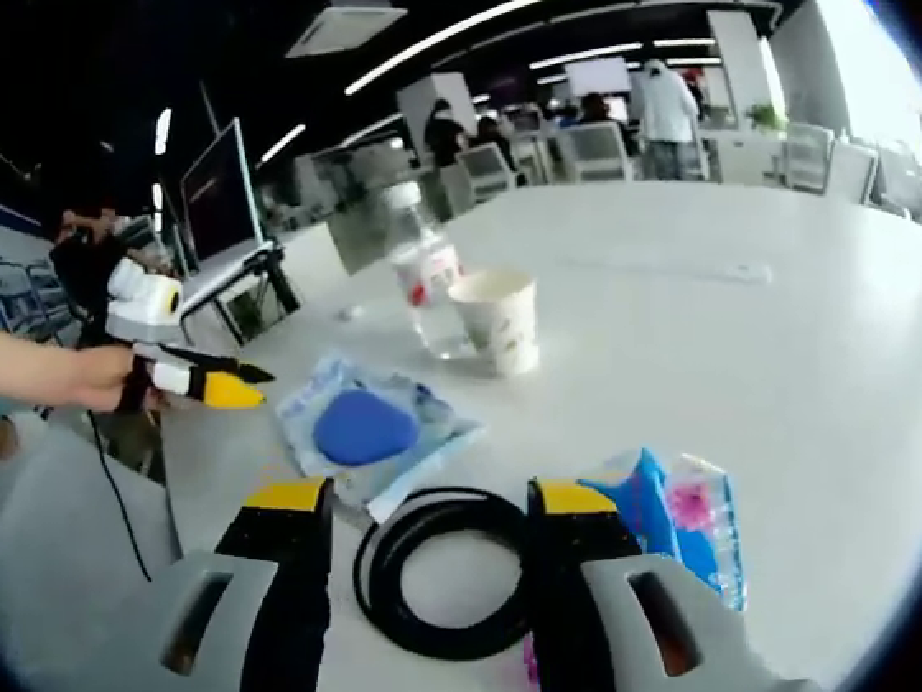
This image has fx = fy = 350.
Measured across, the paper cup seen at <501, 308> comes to 5.9 cm.
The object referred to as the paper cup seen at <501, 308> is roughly 9.3 cm long.
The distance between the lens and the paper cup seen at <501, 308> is 26.0 cm.
